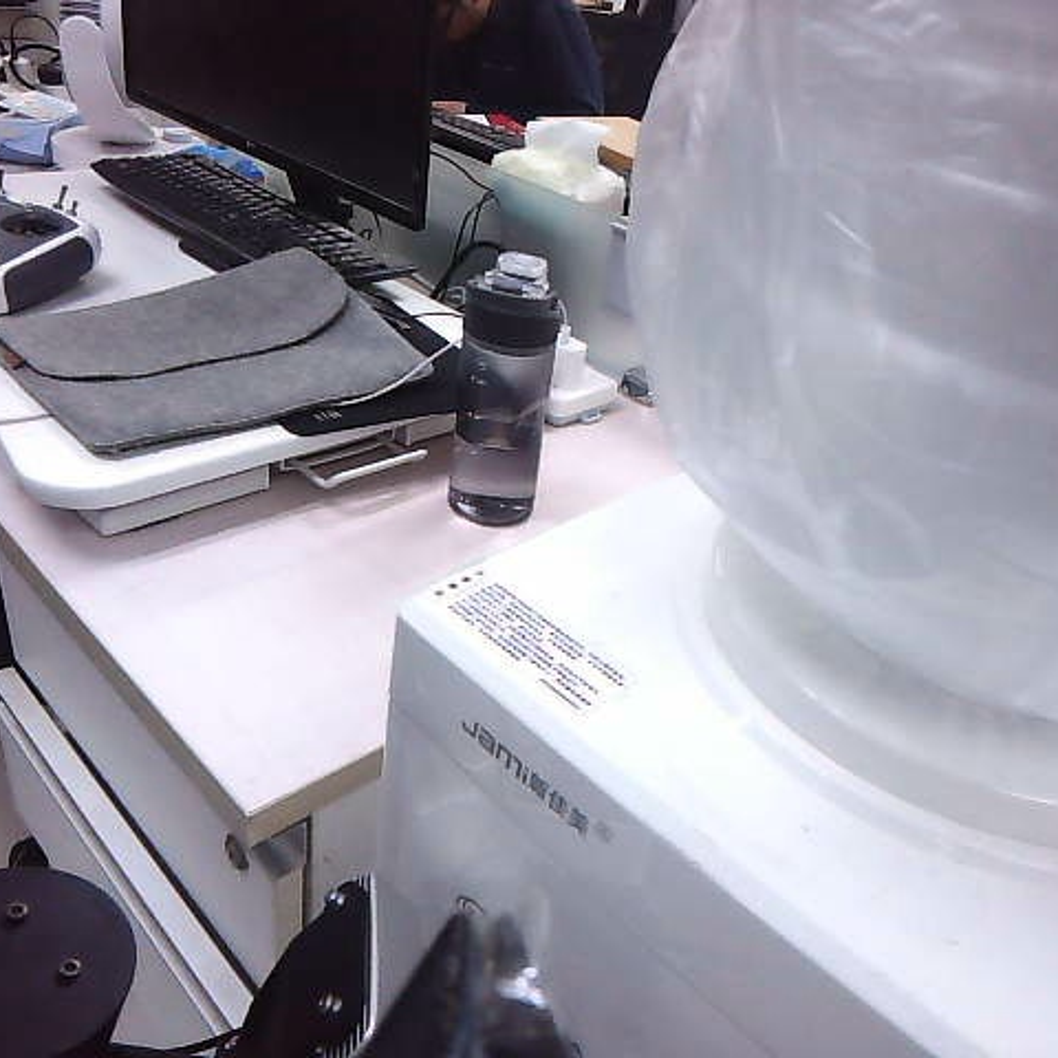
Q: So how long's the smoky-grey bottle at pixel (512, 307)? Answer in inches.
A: 8.2
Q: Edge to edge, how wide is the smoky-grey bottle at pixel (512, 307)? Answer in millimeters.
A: 68
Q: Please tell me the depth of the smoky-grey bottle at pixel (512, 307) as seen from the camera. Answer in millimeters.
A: 701
